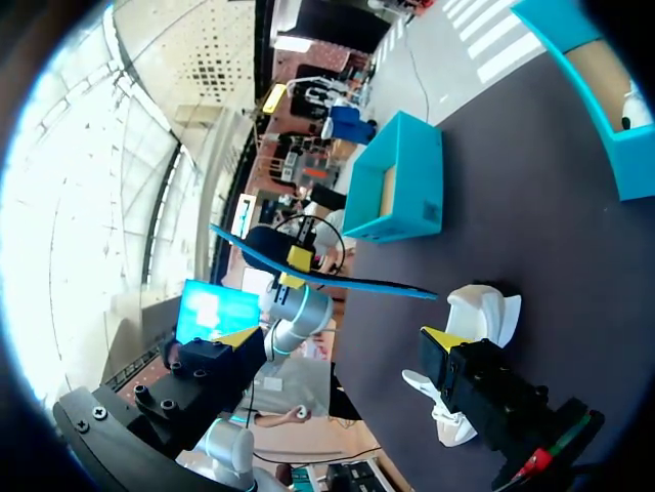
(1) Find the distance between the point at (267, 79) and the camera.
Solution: ~4.85 meters
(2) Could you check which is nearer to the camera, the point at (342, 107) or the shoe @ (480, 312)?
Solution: the shoe @ (480, 312)
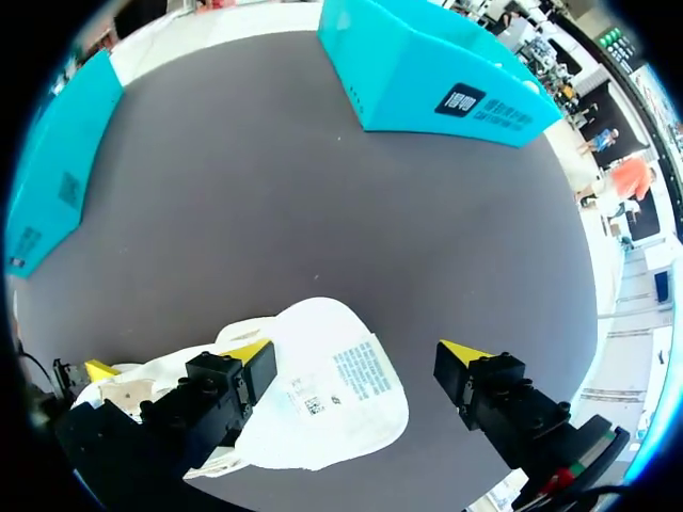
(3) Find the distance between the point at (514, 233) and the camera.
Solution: ~0.27 meters
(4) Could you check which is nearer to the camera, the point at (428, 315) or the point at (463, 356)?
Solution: the point at (463, 356)
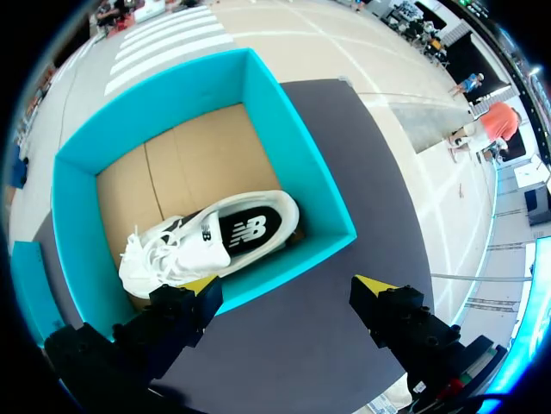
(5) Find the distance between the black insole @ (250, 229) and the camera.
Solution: ~0.24 meters
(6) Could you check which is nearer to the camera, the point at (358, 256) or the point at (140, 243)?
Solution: the point at (140, 243)
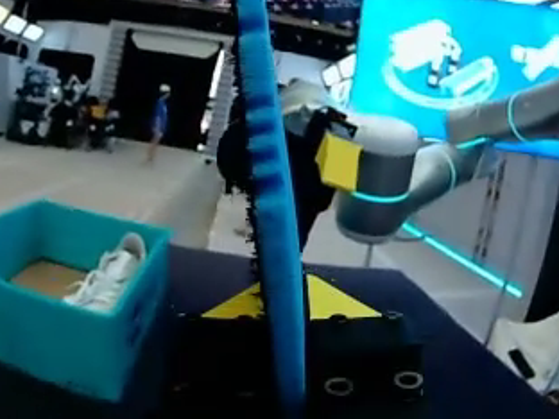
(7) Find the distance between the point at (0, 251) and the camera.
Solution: ~0.55 meters
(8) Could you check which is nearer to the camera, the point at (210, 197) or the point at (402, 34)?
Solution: the point at (402, 34)
